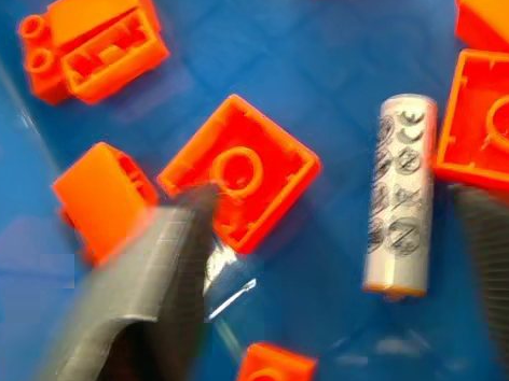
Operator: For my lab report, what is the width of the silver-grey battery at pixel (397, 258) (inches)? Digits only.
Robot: 0.6
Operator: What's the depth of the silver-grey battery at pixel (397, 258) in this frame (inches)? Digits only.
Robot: 4.0
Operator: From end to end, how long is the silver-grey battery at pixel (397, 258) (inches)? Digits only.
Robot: 2.1
